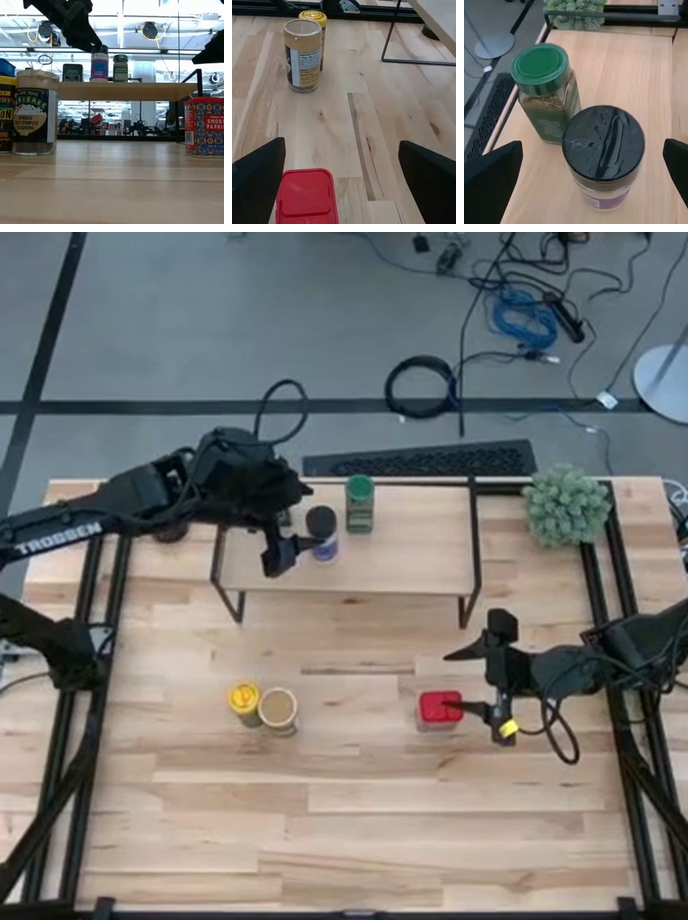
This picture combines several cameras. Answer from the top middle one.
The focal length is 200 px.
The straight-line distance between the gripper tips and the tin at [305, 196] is 0.08 meters.
